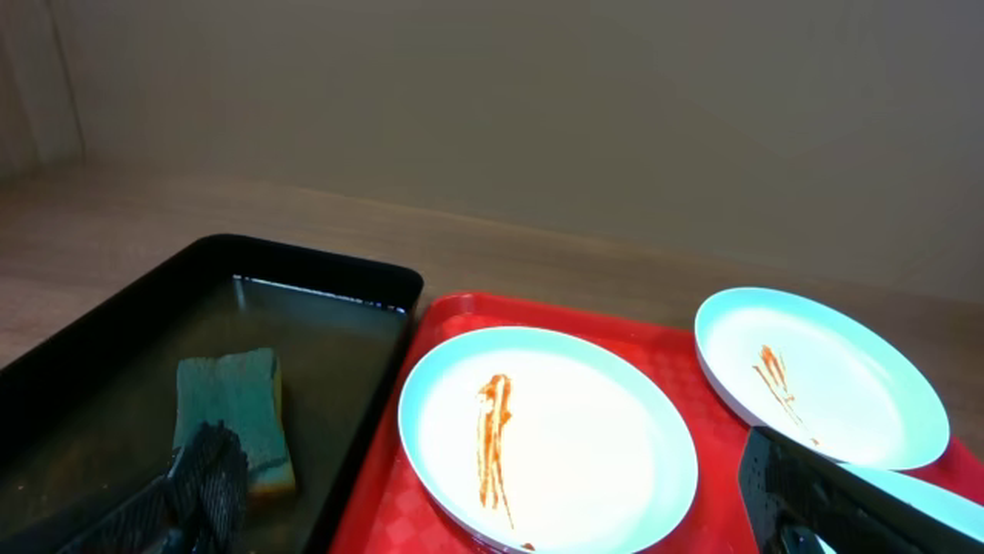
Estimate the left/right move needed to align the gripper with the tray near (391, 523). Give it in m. left: 0.052 m
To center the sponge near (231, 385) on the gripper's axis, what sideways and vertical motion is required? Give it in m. left: 0.145 m / down: 0.103 m
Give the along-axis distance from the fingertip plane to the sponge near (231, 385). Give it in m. 0.150 m
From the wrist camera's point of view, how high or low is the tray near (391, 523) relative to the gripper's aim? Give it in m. down: 0.153 m
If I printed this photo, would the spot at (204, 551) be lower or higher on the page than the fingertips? lower
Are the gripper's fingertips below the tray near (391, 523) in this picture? no
